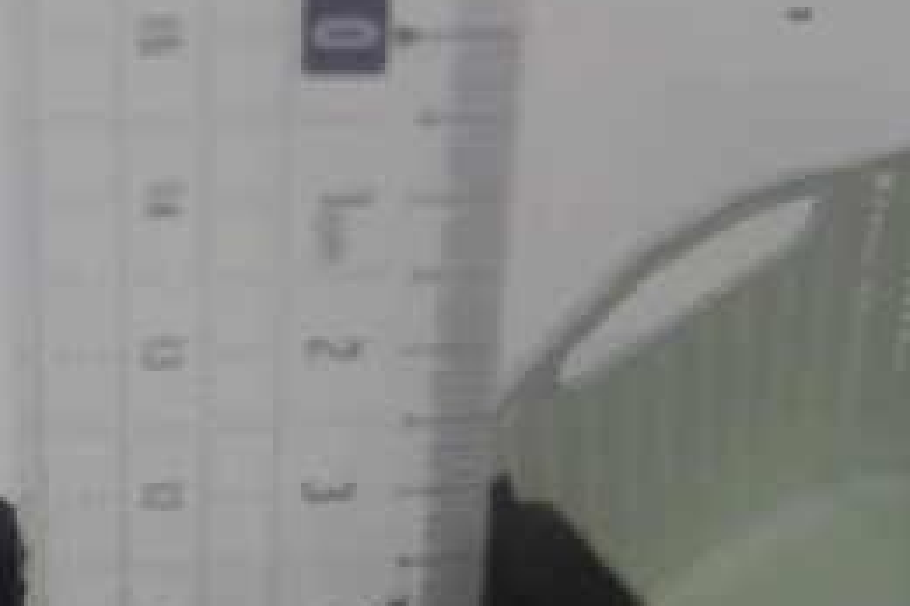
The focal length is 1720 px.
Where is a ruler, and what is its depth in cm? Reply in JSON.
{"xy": [260, 141], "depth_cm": 10.5}
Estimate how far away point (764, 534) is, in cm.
38.4
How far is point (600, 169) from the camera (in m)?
0.466
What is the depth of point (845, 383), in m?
0.377
